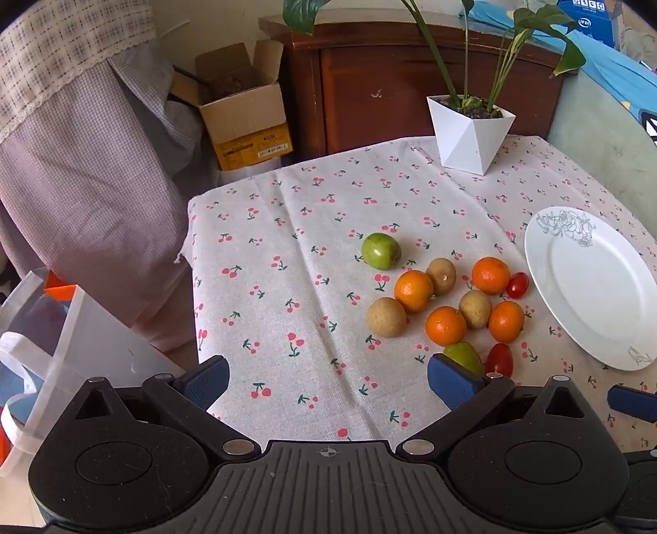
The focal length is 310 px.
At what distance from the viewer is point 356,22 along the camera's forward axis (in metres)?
0.228

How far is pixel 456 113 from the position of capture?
28.6cm

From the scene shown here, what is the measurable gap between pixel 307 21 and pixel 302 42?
0.082 m

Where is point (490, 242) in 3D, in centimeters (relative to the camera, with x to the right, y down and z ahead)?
(15.7, -4.0, 26.9)

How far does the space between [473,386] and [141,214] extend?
439 mm

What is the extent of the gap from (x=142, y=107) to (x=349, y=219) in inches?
12.11

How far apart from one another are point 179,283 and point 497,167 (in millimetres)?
534

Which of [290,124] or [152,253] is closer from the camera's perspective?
[152,253]

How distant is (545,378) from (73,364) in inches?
16.46

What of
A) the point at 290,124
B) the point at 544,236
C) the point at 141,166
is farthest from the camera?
the point at 290,124

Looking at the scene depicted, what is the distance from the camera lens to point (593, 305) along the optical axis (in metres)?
0.212

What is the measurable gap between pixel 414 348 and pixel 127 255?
1.373ft

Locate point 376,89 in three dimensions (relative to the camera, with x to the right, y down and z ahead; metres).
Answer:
(0.056, -0.233, 0.313)

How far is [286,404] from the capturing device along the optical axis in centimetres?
18.9

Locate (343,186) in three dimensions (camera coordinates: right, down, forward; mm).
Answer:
(15, -109, 332)

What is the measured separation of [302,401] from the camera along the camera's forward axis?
19.0cm

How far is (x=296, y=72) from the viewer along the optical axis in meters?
0.352

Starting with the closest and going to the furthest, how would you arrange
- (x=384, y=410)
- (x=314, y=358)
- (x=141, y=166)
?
(x=384, y=410), (x=314, y=358), (x=141, y=166)

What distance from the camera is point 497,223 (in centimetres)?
28.1

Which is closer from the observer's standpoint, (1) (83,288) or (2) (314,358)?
(2) (314,358)

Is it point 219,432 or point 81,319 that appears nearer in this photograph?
point 219,432

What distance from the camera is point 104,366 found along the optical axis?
0.260m

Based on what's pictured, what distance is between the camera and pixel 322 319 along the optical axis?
22.9 centimetres
